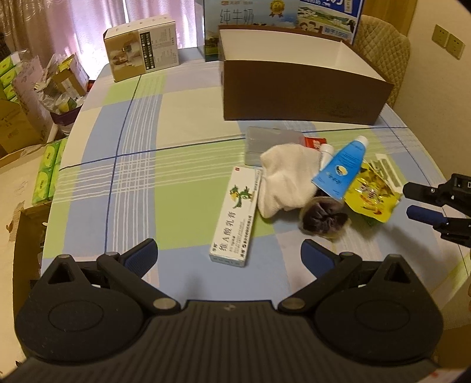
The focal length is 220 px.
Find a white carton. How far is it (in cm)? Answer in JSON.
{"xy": [229, 246], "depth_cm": 23.0}
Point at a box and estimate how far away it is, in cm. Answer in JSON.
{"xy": [139, 47], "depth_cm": 42.7}
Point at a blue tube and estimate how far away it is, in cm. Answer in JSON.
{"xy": [336, 177], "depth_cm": 26.1}
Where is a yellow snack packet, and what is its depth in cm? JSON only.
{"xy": [370, 197], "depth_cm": 24.5}
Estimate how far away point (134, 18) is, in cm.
98.6
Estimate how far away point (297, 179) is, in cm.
25.0
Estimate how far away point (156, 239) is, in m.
0.260
